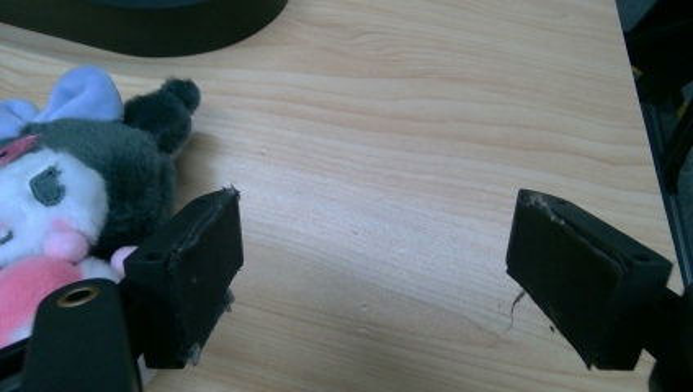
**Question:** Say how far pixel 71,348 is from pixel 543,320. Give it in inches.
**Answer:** 6 in

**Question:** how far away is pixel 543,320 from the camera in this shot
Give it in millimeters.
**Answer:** 149 mm

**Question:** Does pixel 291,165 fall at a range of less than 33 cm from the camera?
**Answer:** yes

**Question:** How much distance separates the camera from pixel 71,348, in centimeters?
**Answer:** 5 cm

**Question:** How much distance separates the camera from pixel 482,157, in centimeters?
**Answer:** 19 cm

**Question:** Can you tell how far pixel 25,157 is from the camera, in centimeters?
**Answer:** 10 cm

